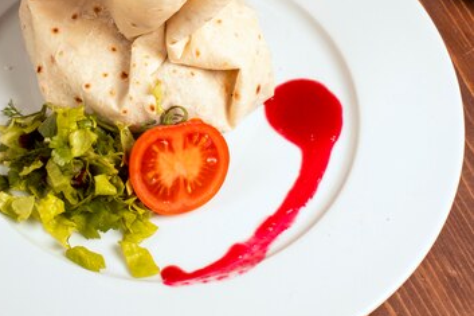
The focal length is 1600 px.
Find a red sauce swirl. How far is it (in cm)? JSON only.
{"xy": [314, 143], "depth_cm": 76.1}
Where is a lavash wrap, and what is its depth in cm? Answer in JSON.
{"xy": [144, 2], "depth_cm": 71.3}
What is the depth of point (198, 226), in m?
0.728
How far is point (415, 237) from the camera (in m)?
0.712
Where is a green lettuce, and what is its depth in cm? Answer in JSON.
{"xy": [71, 182], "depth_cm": 72.5}
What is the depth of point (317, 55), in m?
0.796
